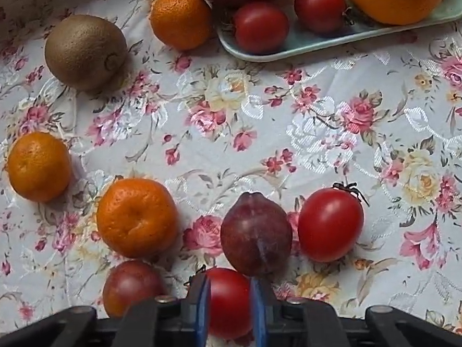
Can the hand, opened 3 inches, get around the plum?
yes

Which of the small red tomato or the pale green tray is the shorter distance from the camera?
small red tomato

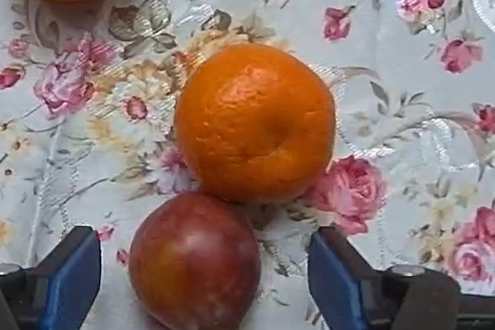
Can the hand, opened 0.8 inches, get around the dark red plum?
no

